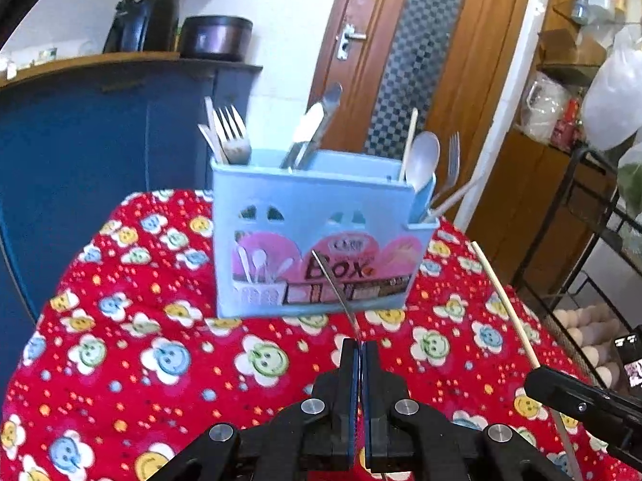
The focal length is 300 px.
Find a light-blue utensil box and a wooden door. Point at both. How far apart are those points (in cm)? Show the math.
Light-blue utensil box: at (316, 240), depth: about 21.1 cm
Wooden door: at (417, 38), depth: about 101.5 cm
Offset in the image plane: about 105.8 cm
Depth offset = 101.5 - 21.1 = 80.4 cm
Total distance = sqrt(offset in the image plane^2 + depth offset^2) = sqrt(105.8^2 + 80.4^2) = 132.9 cm
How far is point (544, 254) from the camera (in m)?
0.821
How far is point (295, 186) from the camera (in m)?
0.183
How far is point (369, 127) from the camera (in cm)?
126.5
